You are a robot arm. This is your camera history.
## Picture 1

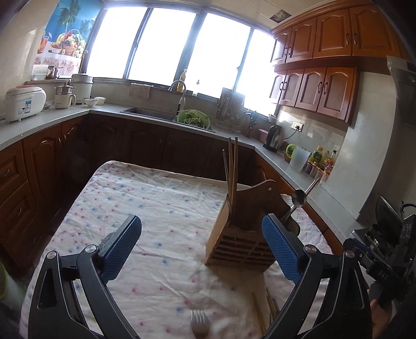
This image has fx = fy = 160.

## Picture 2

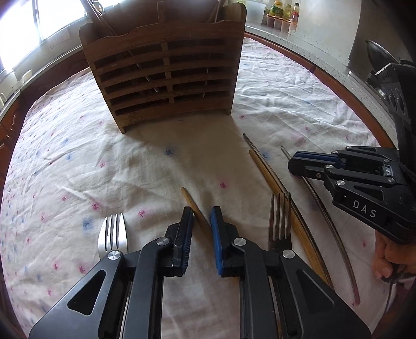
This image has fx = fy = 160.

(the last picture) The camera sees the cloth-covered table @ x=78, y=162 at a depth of 0.152 metres.
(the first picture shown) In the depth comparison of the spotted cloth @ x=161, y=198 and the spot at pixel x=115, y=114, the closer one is the spotted cloth @ x=161, y=198.
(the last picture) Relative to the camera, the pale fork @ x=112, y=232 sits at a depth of 0.112 metres.
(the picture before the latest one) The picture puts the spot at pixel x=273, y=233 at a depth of 0.091 metres.
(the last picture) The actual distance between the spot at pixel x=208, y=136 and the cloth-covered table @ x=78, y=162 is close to 0.158 metres.
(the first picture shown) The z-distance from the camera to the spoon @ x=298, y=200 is 0.264 metres.
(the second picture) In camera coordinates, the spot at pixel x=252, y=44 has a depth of 0.371 metres.
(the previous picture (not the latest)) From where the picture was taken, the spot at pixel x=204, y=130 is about 1.214 metres away.
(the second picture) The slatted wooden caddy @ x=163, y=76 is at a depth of 0.134 metres.
